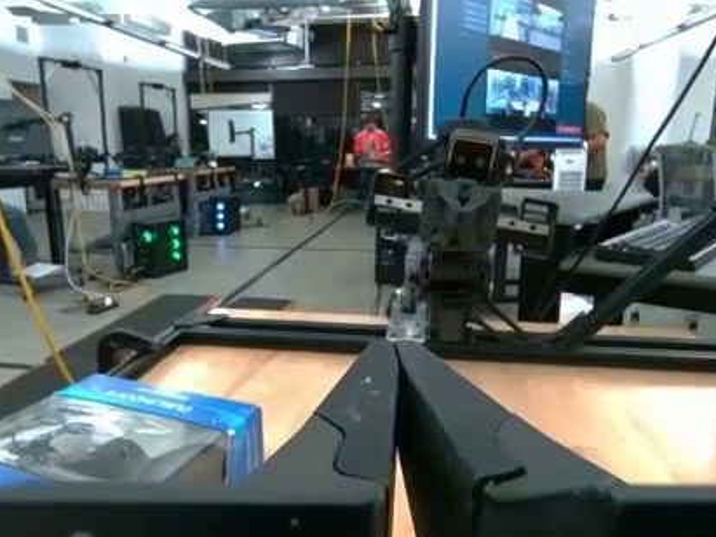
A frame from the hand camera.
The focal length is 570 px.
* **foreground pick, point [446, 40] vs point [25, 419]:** point [25, 419]
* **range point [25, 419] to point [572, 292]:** 2.9 ft
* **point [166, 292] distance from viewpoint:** 14.7 ft
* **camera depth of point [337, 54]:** 20.6 ft
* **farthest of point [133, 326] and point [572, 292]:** point [133, 326]
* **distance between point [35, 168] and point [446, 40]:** 13.7 ft
